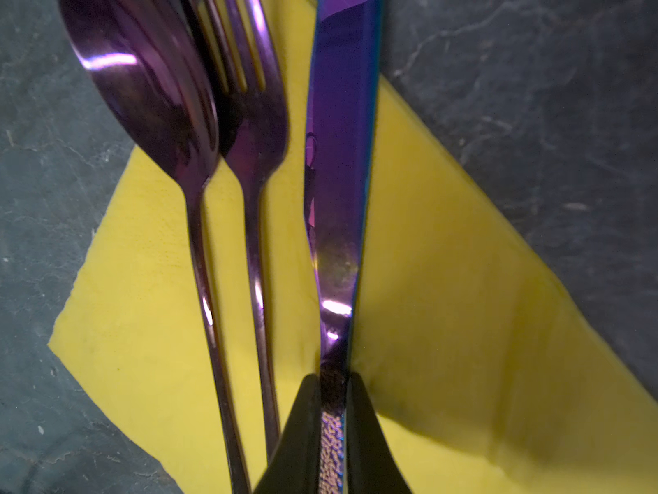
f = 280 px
The distance between the camera and the knife at <337, 192> comes out to 7.5 centimetres.
Looking through the camera, pixel <618, 240> is about 6.1 centimetres away.
Pixel <144, 315> and pixel <238, 51> differ in depth, and the closer of them is pixel <238, 51>.
